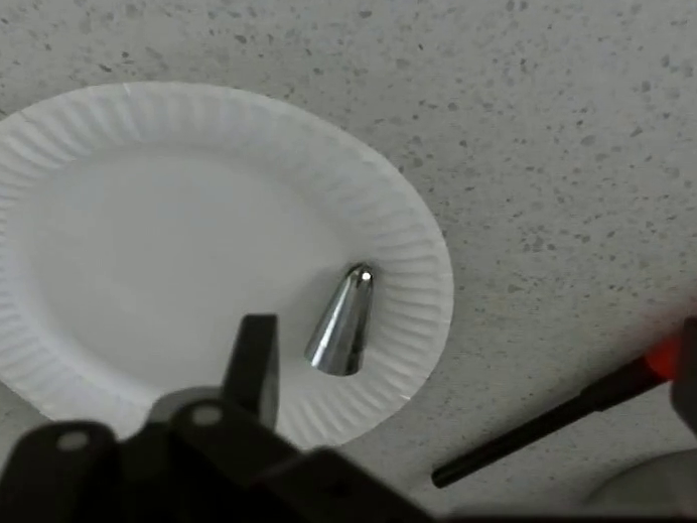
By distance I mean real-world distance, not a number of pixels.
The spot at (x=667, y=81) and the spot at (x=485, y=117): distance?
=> 0.064 m
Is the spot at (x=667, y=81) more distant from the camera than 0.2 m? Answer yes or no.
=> yes
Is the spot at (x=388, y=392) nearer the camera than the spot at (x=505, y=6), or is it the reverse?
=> the spot at (x=505, y=6)
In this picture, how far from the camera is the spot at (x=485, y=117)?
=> 0.277 m
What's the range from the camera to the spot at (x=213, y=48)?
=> 0.261 m
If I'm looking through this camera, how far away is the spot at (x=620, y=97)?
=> 0.271 m
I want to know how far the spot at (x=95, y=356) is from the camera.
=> 0.363 m
